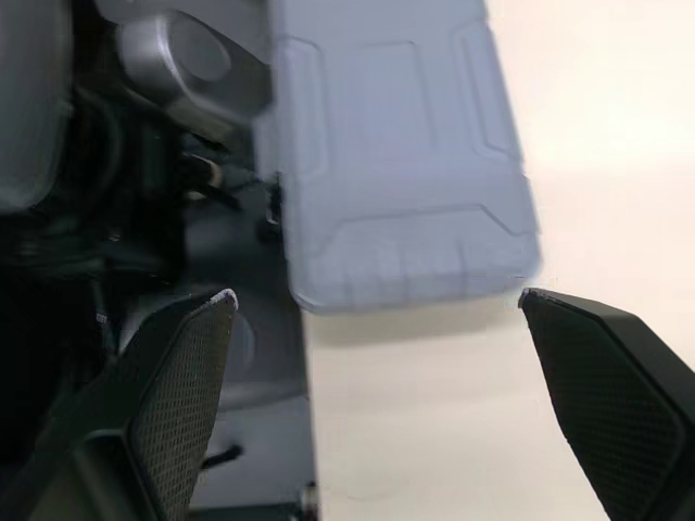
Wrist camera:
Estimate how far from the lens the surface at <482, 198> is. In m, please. The depth is 0.183 metres.
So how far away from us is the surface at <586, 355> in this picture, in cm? Roughly 7.5 centimetres.
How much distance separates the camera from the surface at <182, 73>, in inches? Depth: 14.2 inches.
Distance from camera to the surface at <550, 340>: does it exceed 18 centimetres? No.
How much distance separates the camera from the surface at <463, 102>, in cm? The depth is 18.9 centimetres.
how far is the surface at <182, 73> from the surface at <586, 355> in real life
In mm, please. About 384 millimetres, straight-line.
